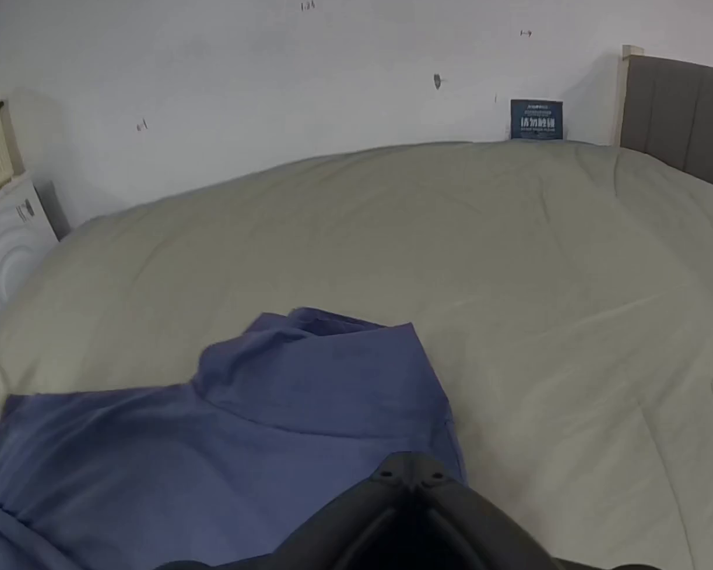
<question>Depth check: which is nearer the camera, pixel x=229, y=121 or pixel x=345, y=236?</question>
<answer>Pixel x=345, y=236.</answer>
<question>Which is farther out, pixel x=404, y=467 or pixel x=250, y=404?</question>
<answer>Pixel x=250, y=404.</answer>
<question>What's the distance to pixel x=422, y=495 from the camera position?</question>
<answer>~0.076 meters.</answer>
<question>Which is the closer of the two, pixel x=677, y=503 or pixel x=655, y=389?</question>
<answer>Pixel x=677, y=503.</answer>
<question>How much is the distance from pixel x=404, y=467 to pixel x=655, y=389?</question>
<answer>~0.244 meters.</answer>
